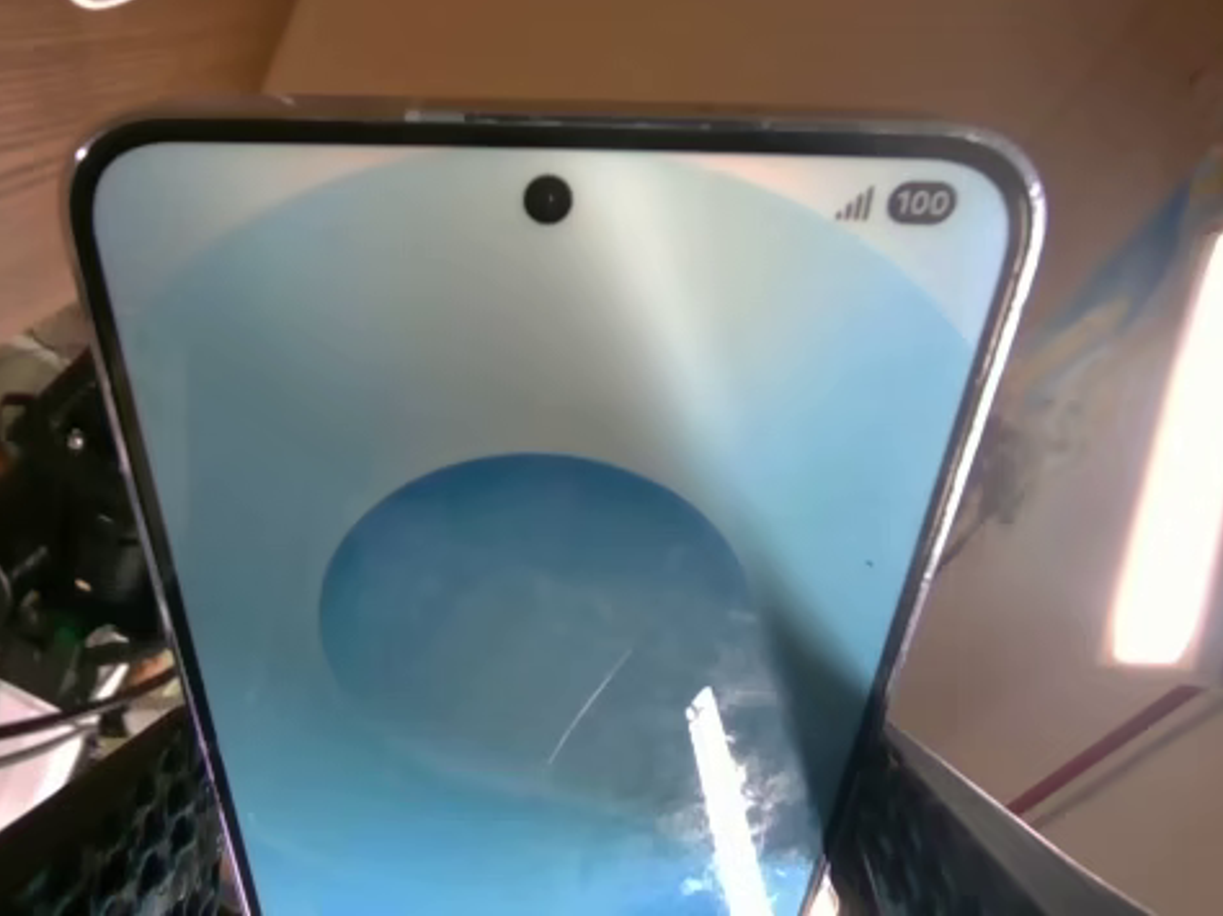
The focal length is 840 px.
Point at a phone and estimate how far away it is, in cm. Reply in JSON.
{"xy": [548, 370], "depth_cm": 6.6}
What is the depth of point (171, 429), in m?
0.069
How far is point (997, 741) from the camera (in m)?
2.058
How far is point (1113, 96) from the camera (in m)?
0.730
